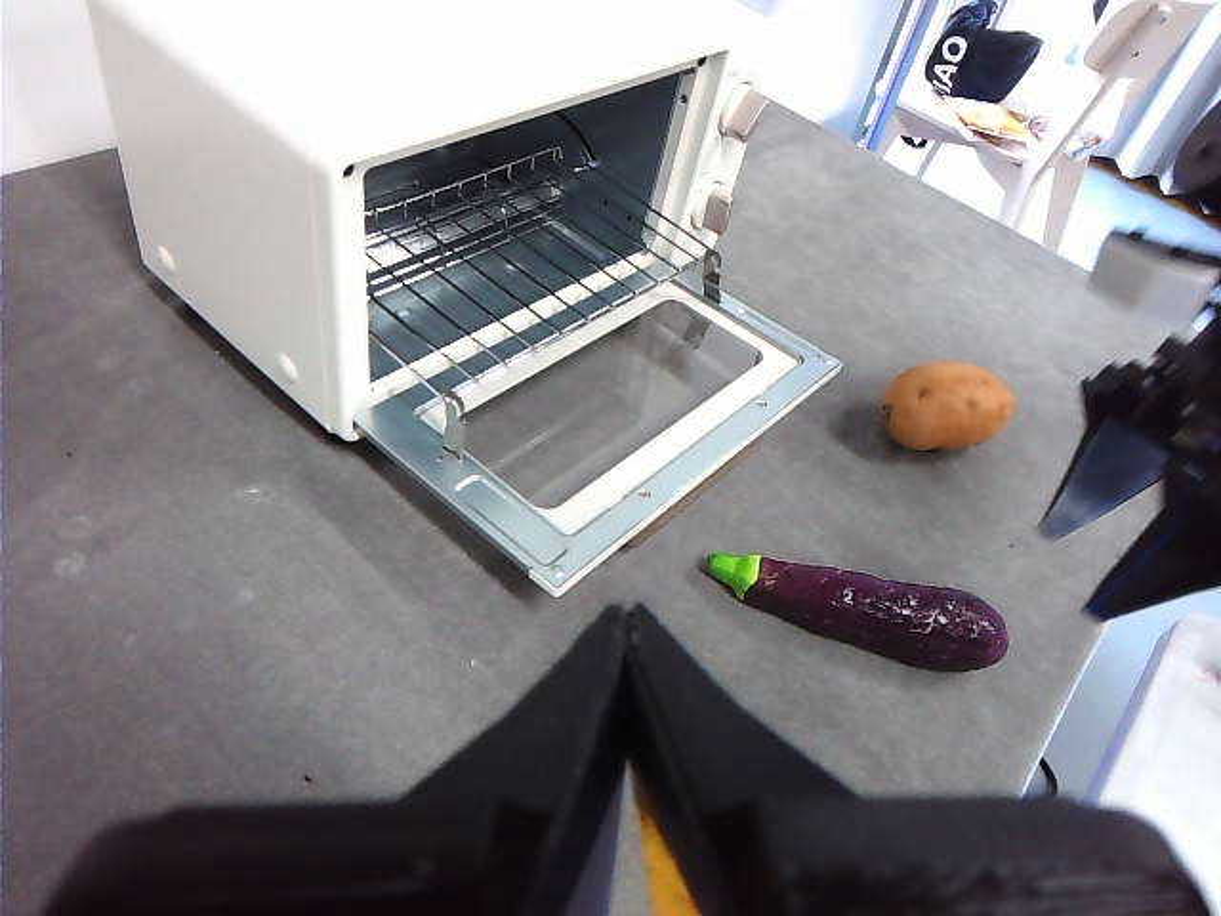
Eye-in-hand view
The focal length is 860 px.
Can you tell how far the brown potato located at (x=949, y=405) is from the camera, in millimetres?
Maybe 588 mm.

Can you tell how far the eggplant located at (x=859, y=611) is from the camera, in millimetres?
Maybe 476 mm.

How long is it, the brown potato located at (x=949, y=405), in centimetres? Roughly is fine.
I'd put the brown potato located at (x=949, y=405) at 9 cm.

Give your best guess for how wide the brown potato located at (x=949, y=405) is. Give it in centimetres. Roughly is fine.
I'd put it at 6 cm.

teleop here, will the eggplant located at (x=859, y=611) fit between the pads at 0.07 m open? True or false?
True

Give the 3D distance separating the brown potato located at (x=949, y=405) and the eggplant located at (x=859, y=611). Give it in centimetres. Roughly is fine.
Somewhere around 19 cm.

